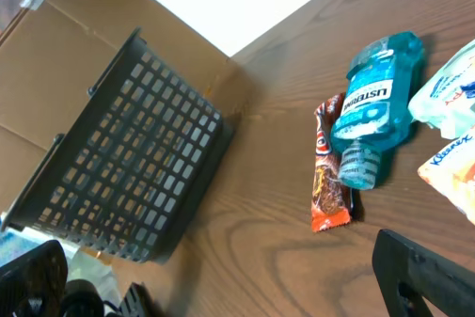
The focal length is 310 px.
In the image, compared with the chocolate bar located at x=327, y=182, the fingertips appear lower.
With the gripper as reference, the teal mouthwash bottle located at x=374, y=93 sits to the right.
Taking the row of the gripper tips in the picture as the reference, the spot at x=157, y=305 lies below it.
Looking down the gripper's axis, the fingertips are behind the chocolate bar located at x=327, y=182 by 186 mm.
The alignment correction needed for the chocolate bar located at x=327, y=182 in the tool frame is 112 mm to the right and 82 mm down.
